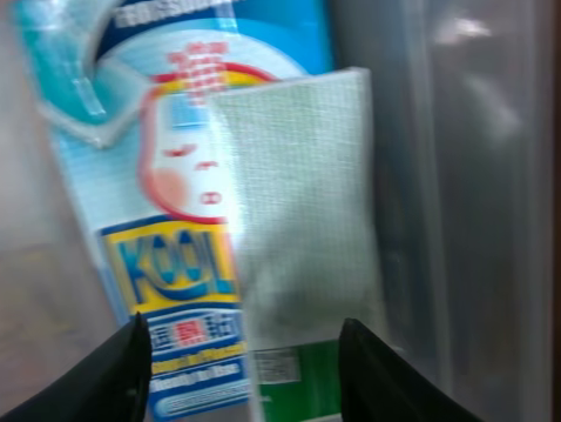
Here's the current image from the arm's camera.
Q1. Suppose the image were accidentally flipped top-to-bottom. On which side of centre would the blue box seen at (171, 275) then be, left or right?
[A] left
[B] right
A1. [A] left

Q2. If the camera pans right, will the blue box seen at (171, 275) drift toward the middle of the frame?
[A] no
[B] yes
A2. [A] no

